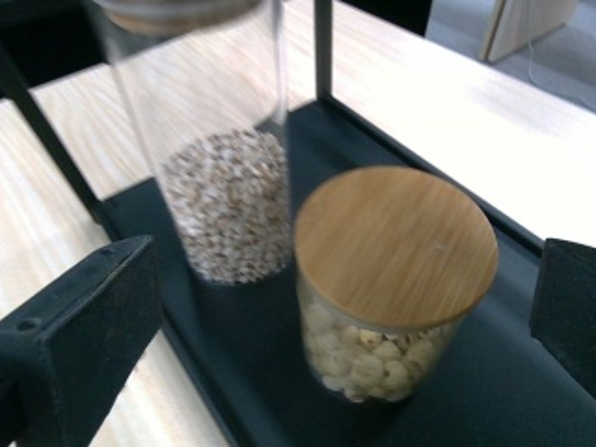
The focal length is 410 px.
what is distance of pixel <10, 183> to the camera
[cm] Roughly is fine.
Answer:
34cm
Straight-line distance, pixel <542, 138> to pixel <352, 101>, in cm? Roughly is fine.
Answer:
17cm
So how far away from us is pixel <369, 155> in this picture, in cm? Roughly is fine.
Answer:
34cm
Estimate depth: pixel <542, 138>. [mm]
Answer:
343mm
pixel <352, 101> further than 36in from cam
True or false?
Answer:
false
